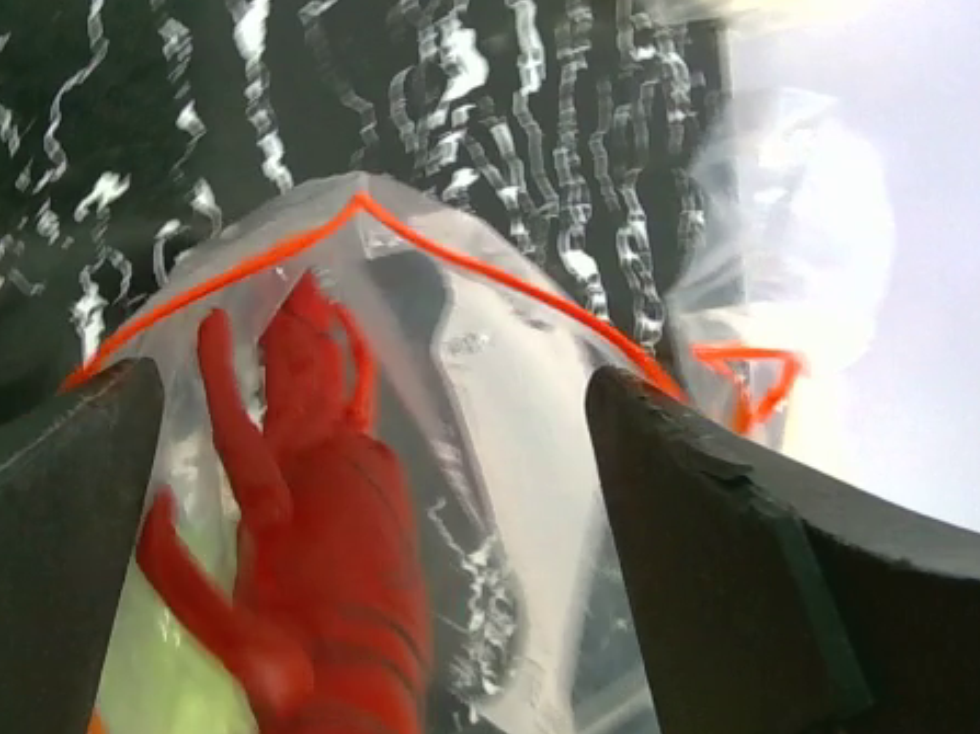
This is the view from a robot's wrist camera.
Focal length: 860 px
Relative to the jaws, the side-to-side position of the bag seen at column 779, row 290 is twenty-four centimetres to the right.
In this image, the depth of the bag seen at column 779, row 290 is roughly fifty-one centimetres.
